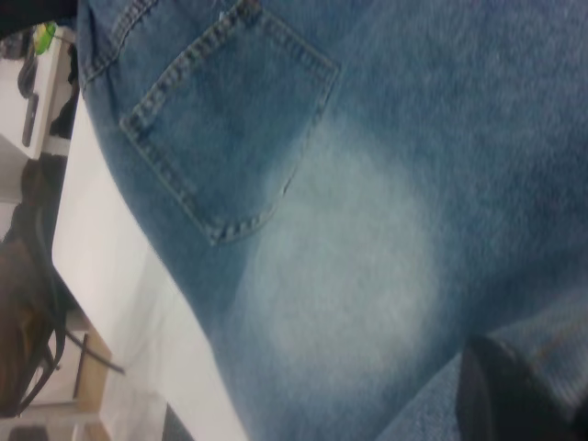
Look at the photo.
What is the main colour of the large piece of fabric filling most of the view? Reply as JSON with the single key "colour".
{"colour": "blue"}
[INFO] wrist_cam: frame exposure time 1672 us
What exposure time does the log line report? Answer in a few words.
1672 us
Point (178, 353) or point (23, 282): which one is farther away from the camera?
point (23, 282)
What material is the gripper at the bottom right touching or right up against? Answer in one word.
Denim
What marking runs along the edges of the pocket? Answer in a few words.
Lines of stitching
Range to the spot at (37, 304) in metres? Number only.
1.85
